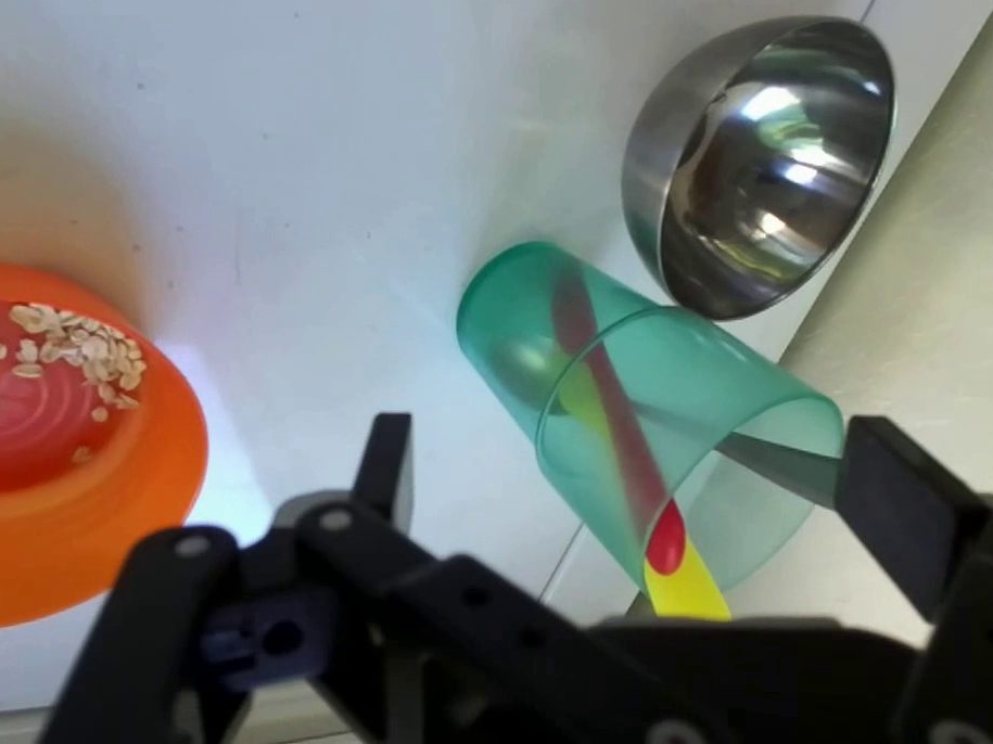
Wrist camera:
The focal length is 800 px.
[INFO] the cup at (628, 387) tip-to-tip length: 15.4 cm
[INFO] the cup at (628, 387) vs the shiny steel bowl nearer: the cup
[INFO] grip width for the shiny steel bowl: 11.2 cm
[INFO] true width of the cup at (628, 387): 8.0 cm
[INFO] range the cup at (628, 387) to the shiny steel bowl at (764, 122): 14.3 cm
